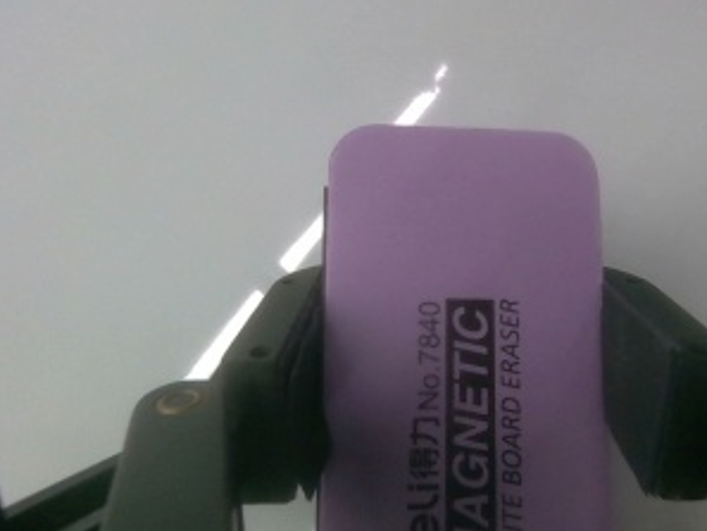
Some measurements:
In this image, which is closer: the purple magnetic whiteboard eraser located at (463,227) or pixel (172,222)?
purple magnetic whiteboard eraser located at (463,227)
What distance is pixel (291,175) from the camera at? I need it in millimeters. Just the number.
173
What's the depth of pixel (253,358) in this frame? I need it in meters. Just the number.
0.068
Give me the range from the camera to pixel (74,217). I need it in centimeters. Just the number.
18.2
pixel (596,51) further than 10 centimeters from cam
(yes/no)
yes
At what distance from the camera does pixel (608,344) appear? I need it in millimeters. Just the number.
77
